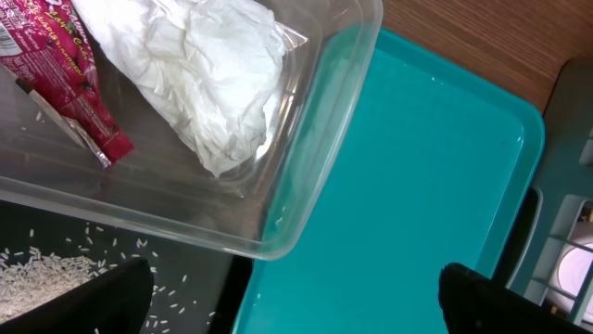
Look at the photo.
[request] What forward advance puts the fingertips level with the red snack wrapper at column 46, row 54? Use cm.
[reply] Roughly 13 cm.
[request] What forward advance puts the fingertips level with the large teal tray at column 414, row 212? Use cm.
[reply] Roughly 22 cm.
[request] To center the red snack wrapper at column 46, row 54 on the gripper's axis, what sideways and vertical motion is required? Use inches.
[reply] 6 in to the left, 2 in up.
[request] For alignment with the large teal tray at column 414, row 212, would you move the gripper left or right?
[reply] Right.
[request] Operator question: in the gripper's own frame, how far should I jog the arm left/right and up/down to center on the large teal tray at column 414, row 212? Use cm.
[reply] 13 cm to the right, 12 cm down.
